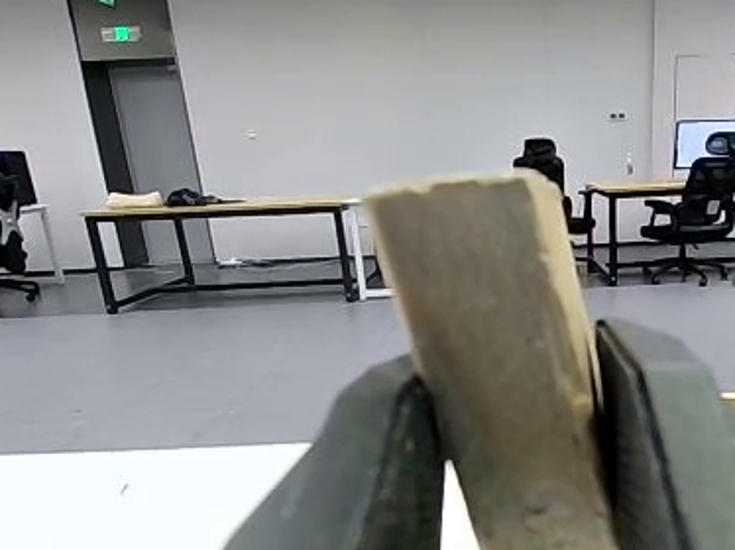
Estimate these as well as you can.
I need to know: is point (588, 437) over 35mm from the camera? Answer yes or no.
yes
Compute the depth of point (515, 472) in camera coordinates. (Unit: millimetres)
79mm
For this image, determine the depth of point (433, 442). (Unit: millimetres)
81mm
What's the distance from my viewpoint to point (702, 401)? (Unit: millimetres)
64mm
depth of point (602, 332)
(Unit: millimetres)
85mm
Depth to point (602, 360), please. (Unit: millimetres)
82mm
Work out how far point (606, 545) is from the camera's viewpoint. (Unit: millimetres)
77mm
